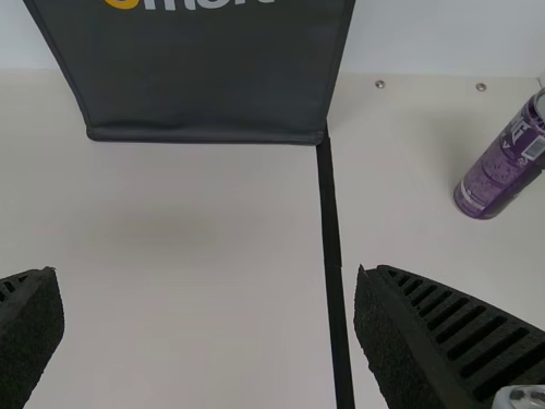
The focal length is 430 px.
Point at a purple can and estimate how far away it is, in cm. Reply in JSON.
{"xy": [511, 166], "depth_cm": 41.5}
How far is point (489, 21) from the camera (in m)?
0.52
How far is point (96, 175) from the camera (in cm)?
51.1
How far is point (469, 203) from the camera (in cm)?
48.4
